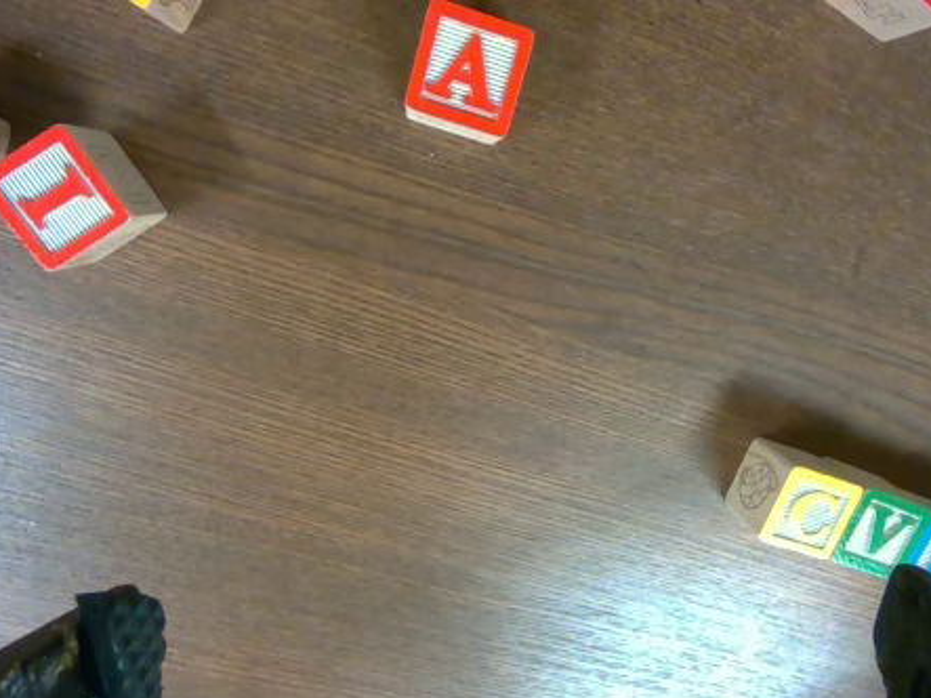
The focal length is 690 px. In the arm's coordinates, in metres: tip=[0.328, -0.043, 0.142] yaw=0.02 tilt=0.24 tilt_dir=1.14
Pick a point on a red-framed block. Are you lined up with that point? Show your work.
Red-framed block: pixel (471, 59)
Where the gripper would land: (451, 373)
Error right in the picture ~ 0.006 m
Error up in the picture ~ 0.097 m
Picture right, in the arm's axes = (cos(yaw), sin(yaw)) = (cos(0.02), sin(0.02)) = (1.000, 0.020)
Picture up, in the arm's axes = (-sin(yaw), cos(yaw)) = (-0.020, 1.000)
Move = error right * picture right + error up * picture up = 0.006 * (1.000, 0.020) + 0.097 * (-0.020, 1.000) = (0.004, 0.097) m
New position = tip + move = (0.328, -0.043) + (0.004, 0.097) = (0.332, 0.054) m
Distance to move = sqrt(0.004**2 + 0.097**2) = 0.097 m
Lined up (within 0.02 m)? 0.097 >= 0.02, so no
